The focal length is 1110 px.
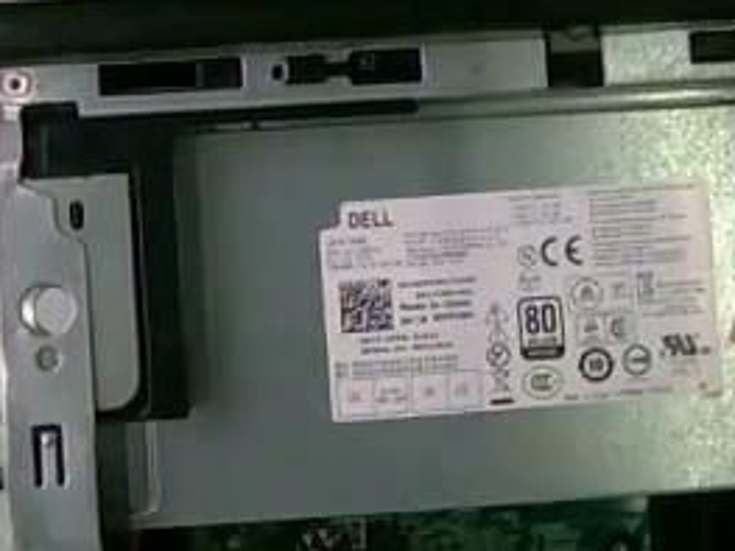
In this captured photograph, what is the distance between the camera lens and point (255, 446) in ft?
0.715

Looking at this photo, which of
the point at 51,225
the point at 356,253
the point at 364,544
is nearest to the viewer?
the point at 51,225

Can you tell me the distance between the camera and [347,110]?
0.213 meters

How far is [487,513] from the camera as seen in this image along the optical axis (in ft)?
1.221

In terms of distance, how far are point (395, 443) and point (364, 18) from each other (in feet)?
0.269

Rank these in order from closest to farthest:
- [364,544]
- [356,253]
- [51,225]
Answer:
[51,225], [356,253], [364,544]

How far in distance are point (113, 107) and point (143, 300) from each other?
0.036m

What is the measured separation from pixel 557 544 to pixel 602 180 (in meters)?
0.186

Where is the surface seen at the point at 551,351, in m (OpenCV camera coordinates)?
(0.035, 0.014, 0.225)

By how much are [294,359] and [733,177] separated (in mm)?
93

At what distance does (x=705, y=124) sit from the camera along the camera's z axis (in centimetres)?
22.6

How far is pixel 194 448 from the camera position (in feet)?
0.708

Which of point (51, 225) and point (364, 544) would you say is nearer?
point (51, 225)

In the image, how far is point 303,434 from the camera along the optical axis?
0.719 ft

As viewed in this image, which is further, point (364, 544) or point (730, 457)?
point (364, 544)

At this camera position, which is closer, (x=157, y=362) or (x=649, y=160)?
(x=157, y=362)

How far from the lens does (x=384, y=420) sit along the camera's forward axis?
22.2 cm

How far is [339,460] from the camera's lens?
22.1 centimetres

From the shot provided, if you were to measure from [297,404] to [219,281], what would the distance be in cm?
2.8

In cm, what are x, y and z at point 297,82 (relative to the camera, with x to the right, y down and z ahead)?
(-1.3, -3.6, 20.4)

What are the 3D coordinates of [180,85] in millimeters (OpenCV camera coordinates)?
(-35, -35, 203)

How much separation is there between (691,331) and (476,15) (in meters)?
0.076

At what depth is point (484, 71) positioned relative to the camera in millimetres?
210
